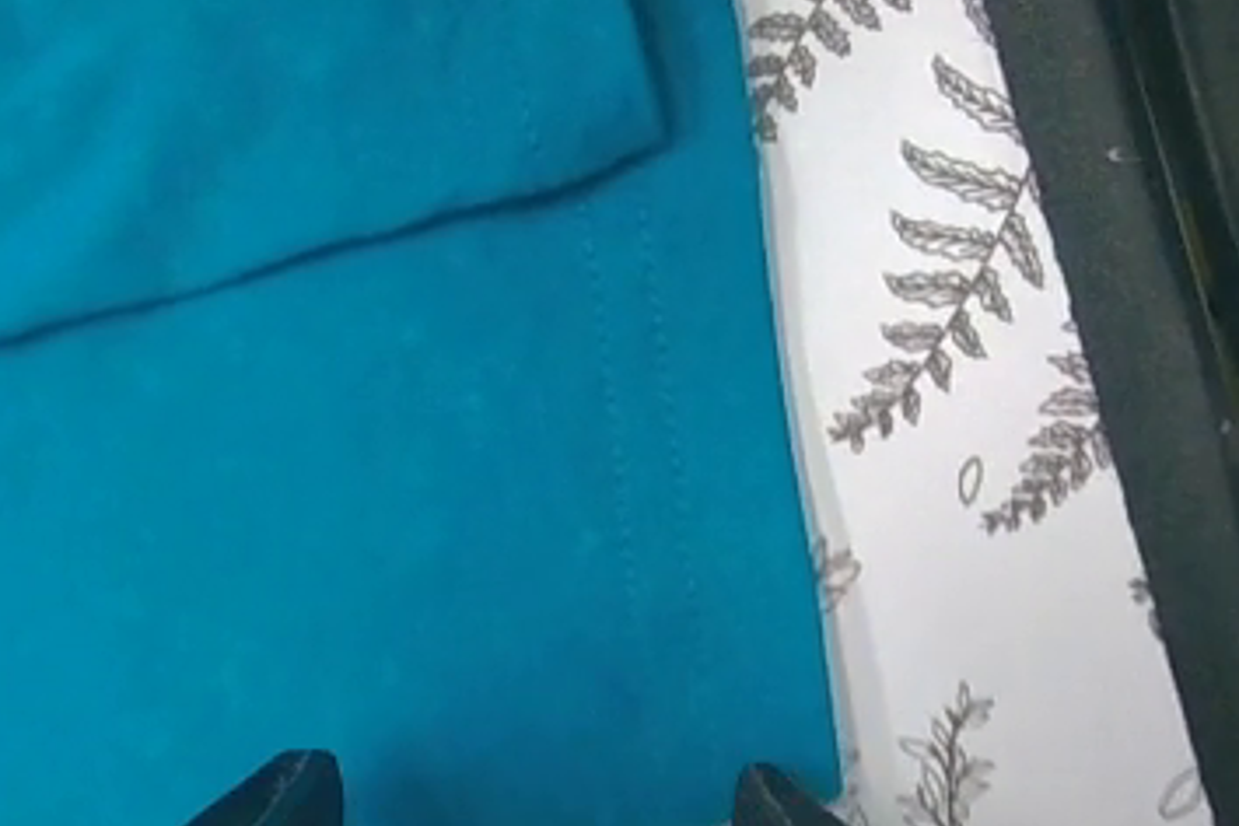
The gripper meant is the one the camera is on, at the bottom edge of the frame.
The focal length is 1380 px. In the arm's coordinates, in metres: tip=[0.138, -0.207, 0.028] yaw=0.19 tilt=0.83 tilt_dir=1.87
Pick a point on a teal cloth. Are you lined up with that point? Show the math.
Teal cloth: at (432, 505)
Going straight down, the gripper lands at: (543, 767)
Error right in the image ≈ -0.013 m
Error up in the image ≈ 0.031 m
Image right, in the arm's axes = (cos(yaw), sin(yaw)) = (cos(0.19), sin(0.19)) = (0.982, 0.189)
Image up, in the arm's axes = (-sin(yaw), cos(yaw)) = (-0.189, 0.982)
Move = error right * image right + error up * image up = -0.013 * (0.982, 0.189) + 0.031 * (-0.189, 0.982) = (-0.019, 0.028) m
Target = tip + move = (0.138, -0.207) + (-0.019, 0.028) = (0.119, -0.179) m
Length of the move = sqrt((-0.019)^2 + 0.028^2) = 0.034 m
Lined up (within 0.02 m)? 0.034 >= 0.02, so no
